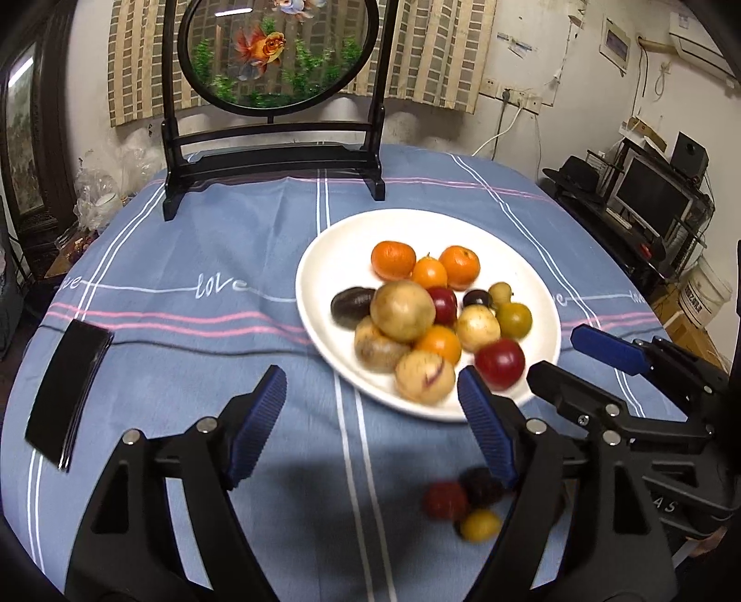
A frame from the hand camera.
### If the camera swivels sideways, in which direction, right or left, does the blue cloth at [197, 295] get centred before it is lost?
left

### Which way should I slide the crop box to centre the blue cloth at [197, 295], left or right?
left

